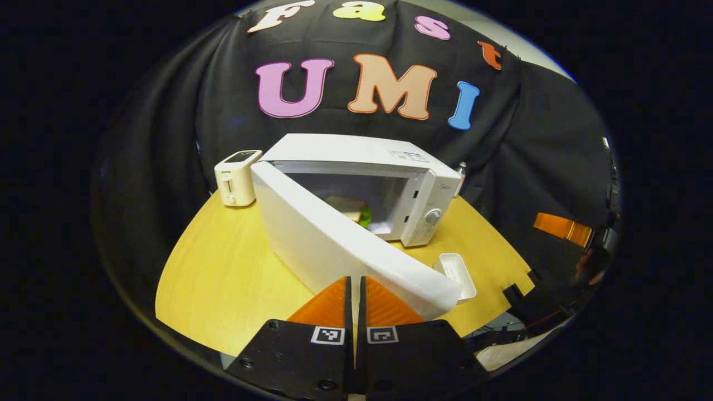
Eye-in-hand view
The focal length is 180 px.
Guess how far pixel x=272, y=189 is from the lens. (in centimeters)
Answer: 21.2 cm
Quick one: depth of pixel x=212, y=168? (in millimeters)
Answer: 607 mm
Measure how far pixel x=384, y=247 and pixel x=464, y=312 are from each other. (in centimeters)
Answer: 35.1 cm
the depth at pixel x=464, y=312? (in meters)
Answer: 0.277 m
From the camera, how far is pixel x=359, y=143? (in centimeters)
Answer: 42.8 cm
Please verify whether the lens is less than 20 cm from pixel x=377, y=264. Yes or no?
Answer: yes
